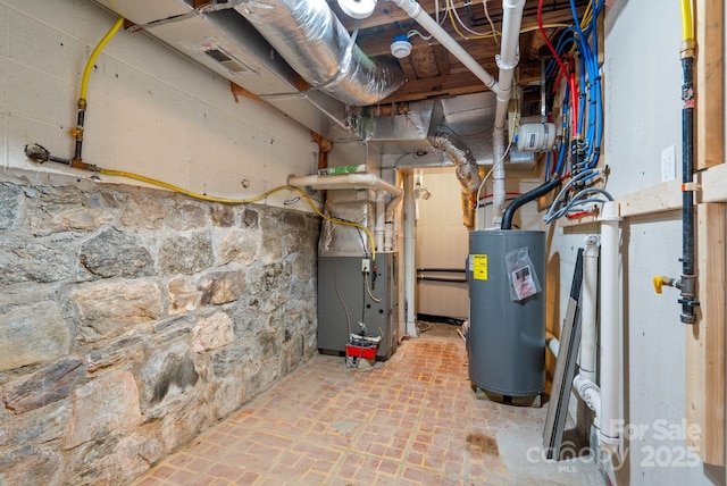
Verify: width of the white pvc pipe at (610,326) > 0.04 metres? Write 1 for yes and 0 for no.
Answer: 1
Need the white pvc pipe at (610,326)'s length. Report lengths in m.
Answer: 1.01 metres
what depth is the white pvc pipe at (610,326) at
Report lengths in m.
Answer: 1.56 metres
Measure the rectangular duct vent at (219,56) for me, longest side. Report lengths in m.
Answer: 0.42 metres
